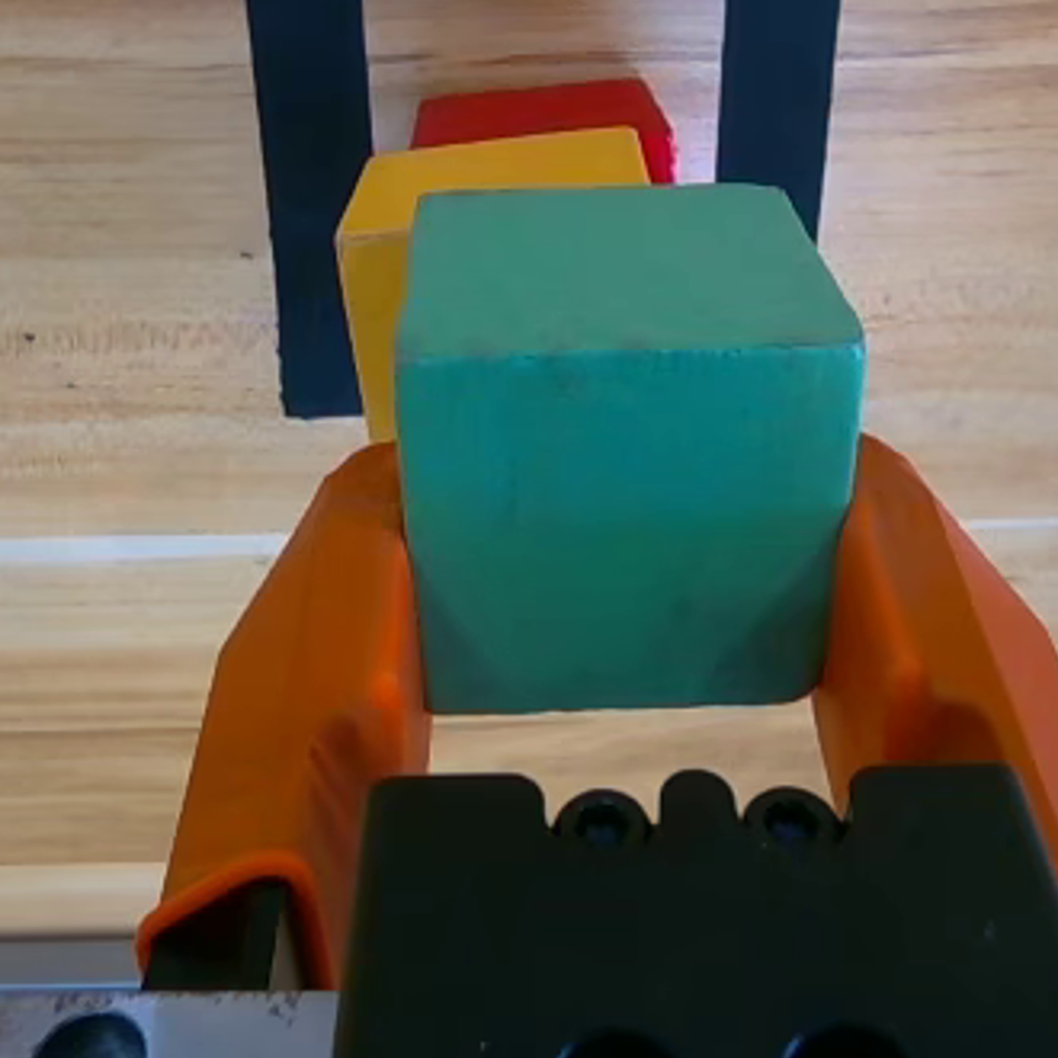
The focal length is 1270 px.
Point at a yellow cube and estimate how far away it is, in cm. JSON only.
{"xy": [588, 158], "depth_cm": 17.3}
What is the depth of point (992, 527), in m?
0.27
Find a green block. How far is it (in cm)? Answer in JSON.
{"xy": [623, 360], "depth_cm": 10.2}
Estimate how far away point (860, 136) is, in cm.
22.7
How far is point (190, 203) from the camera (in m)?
0.23
